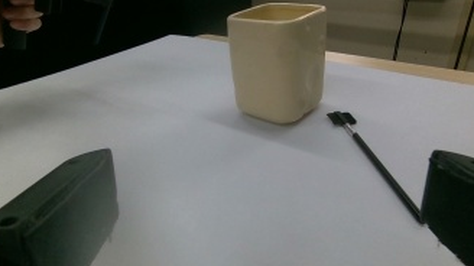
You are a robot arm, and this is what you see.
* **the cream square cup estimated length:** 0.137m
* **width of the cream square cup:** 0.098m
